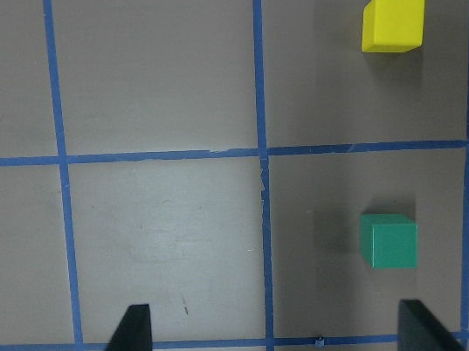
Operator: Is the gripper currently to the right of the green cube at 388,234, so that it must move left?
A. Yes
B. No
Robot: B
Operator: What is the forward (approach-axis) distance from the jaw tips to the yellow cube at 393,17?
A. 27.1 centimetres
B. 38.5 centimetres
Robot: A
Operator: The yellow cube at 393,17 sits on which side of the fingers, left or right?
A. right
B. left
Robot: A
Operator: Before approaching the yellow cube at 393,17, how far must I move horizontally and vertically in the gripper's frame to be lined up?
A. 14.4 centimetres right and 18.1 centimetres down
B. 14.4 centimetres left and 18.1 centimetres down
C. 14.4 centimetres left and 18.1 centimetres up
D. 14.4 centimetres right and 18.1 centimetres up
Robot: D
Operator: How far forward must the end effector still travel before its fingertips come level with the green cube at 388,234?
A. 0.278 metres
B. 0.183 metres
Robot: A
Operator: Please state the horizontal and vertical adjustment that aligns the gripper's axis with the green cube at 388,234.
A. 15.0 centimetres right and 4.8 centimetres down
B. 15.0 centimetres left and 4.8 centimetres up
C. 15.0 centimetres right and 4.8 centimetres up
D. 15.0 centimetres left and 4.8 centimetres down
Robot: A
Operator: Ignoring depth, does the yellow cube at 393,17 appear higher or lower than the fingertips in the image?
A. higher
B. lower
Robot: A
